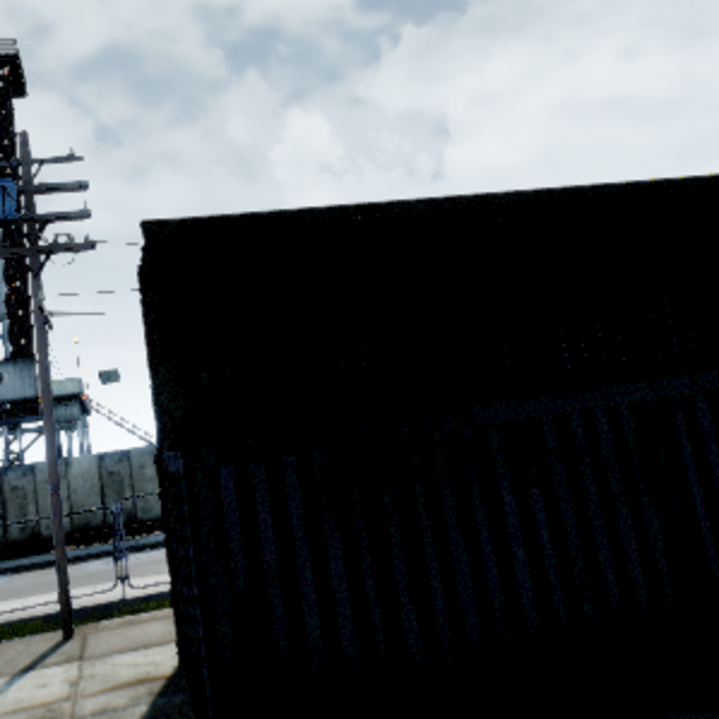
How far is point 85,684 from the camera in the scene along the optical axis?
11.0m

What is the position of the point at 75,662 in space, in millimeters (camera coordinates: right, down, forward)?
(-4596, 4792, 12292)

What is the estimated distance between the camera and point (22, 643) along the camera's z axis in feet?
46.4

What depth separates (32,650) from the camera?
44.2 feet

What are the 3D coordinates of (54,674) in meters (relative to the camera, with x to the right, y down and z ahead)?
(-4.72, 4.77, 11.74)

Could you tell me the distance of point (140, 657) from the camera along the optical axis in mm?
12096

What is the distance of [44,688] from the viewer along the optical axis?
1104cm

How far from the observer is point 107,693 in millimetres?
10465

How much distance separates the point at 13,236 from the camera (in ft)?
125

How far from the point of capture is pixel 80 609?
1696 cm

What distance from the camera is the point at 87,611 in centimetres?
1700

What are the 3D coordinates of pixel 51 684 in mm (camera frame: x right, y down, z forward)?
(-4555, 4700, 11237)
